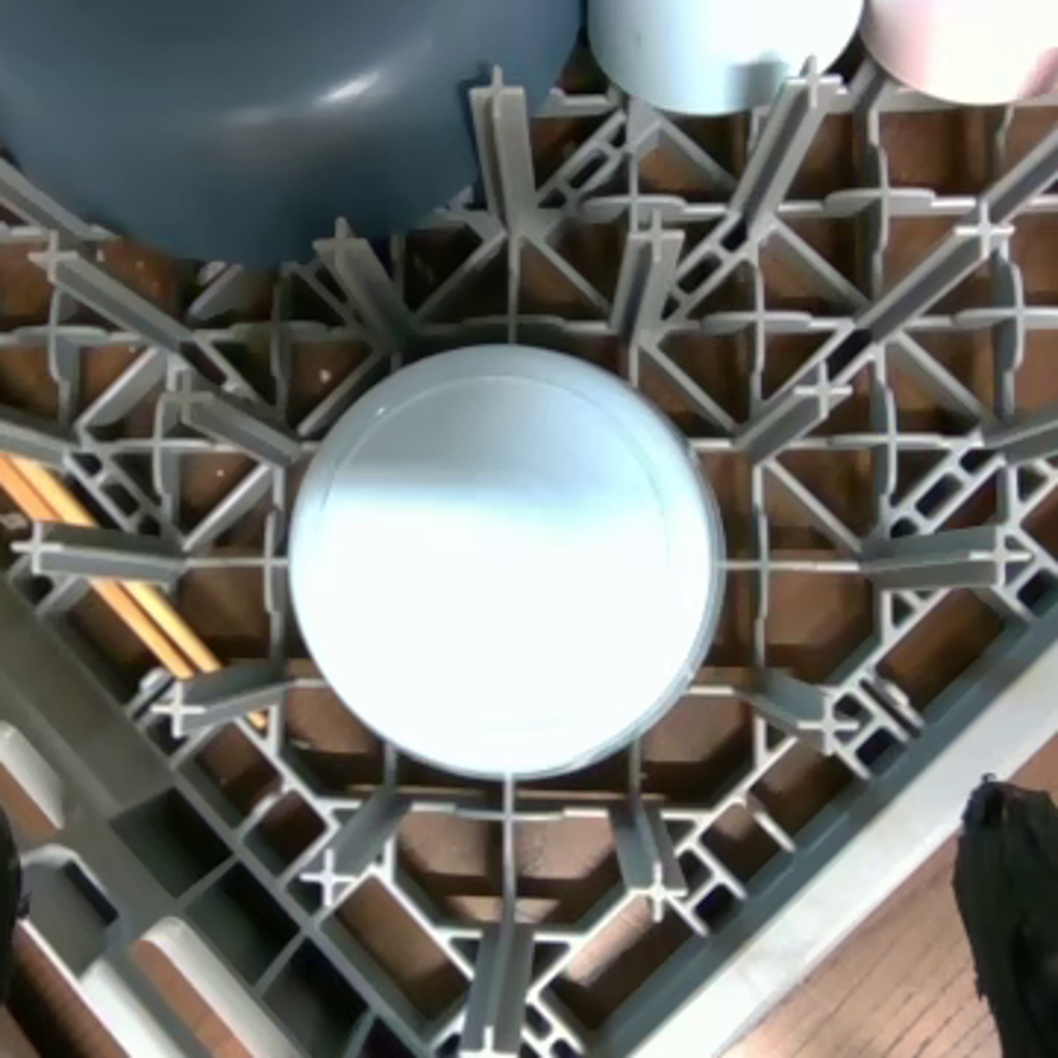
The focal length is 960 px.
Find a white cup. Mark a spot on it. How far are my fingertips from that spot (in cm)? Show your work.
Where the fingertips would meet: at (465, 875), depth ≈ 9.5 cm
White cup: at (700, 57), depth ≈ 24.8 cm
Forward = object depth − fingertip depth = 24.8 − 9.5 = 15.3 cm
Right of the fingertips ≈ 6.1 cm
Down from the fingertips ≈ -15.7 cm
Total distance = √(forward² + right² + down²) = √(15.3² + 6.1² + (-15.7)²) = 22.8 cm
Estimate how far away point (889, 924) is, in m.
0.30
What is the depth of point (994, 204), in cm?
27.4
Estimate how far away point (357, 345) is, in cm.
31.5
